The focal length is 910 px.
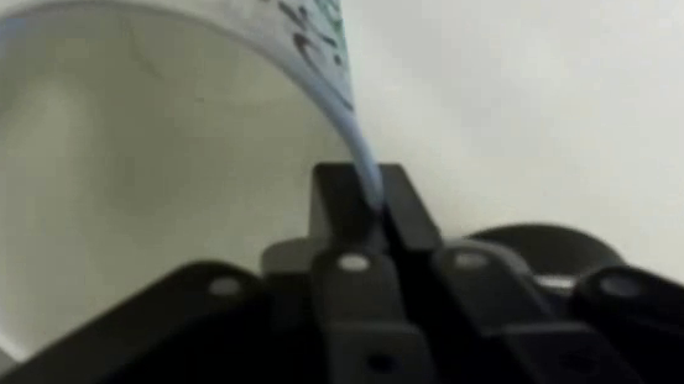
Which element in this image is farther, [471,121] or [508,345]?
[471,121]

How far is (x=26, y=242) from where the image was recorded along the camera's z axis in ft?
0.591

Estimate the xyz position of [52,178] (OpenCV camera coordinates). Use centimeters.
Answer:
(-6.2, -0.3, 18.7)

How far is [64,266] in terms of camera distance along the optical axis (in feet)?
0.612

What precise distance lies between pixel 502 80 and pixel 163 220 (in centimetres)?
25.0

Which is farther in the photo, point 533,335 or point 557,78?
point 557,78

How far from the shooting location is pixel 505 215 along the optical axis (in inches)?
18.55

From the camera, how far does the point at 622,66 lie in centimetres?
41.7

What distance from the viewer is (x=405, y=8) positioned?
39.3 centimetres

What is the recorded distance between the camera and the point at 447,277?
5.12 inches

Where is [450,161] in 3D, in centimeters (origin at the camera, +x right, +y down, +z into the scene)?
(5.0, -1.5, 44.7)

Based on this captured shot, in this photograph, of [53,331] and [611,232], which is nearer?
[53,331]

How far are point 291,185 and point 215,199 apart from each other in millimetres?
18

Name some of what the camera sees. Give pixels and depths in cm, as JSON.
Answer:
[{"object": "cup", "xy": [123, 152], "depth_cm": 20.1}]

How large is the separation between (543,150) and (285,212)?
26.8cm

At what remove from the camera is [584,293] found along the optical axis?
12.9 centimetres

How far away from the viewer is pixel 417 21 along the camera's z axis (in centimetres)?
39.7
